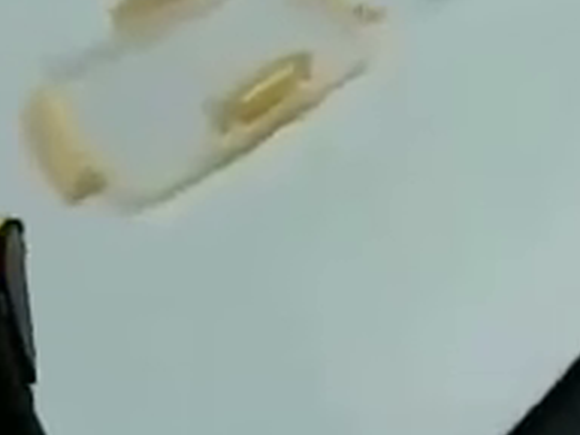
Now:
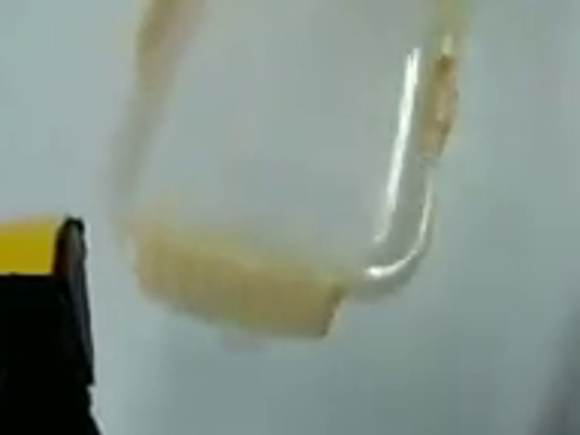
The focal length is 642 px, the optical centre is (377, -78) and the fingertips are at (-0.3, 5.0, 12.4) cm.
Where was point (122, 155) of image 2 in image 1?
[75, 60]
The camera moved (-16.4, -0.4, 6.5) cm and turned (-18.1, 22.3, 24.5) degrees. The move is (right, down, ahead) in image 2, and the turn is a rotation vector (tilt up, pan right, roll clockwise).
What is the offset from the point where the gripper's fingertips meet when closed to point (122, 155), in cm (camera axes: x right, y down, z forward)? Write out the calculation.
Same point in image 1: (75, 60)
Lens distortion: large, but it mostly cancels out here
With the camera's turn undone = (75, 60) rotated by (18.1, -22.3, -24.5) degrees = (-209, 69)
Parallax in x = -209 - 122 = -331 px
Pixels from centre = -209 - 377 = -586 px
Depth = (focal length * move right - pixels from centre * move ahead) / parallax = (642 * (-16.4) - (-586) * 6.5) / (-331) = (-10528.8 - (-3809)) / (-331) = -6719.8 / (-331) = 20.3 cm
Right of the camera: about -9.0 cm
Down from the camera: about 8.2 cm
From the fingertips = (right, down, depth) - fingertips = (-9.0, 8.2, 20.3) - (-0.3, 5.0, 12.4) = (-8.7, 3.2, 7.9) cm
Between the fingers? no
